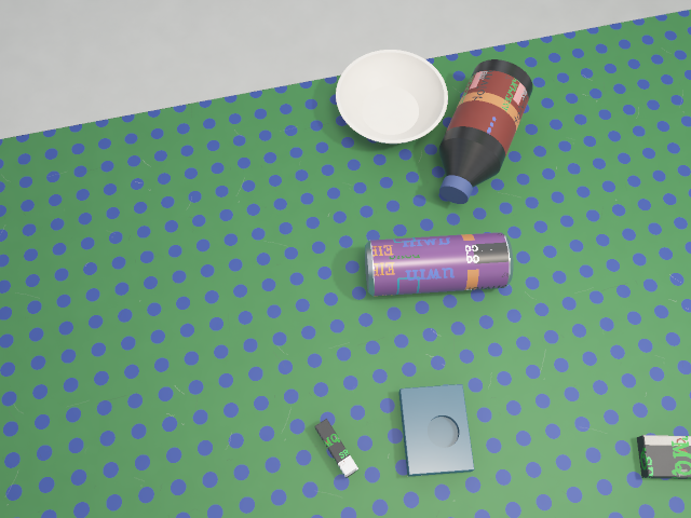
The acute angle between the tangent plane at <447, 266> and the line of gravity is 64 deg.
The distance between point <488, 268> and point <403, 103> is 22.1 cm.
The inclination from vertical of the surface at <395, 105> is 90 deg.
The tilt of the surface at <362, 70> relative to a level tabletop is 52 deg.
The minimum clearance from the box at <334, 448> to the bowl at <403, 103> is 27.7 cm.
